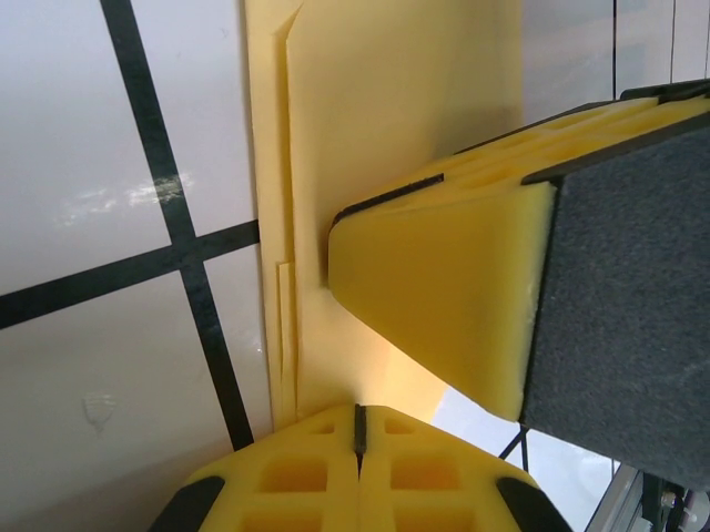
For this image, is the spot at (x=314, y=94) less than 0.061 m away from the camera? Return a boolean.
False
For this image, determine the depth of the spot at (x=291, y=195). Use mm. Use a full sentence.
The range from the camera to the spot at (x=291, y=195) is 80 mm.
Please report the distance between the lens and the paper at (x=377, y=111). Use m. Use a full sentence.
The distance from the camera to the paper at (x=377, y=111) is 0.093 m.
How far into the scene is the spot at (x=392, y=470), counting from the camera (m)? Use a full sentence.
The z-distance from the camera to the spot at (x=392, y=470) is 0.070 m.
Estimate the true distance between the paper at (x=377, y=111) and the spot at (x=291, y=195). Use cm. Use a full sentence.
The distance separating the paper at (x=377, y=111) and the spot at (x=291, y=195) is roughly 2.9 cm.
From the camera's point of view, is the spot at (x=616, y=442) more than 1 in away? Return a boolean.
True
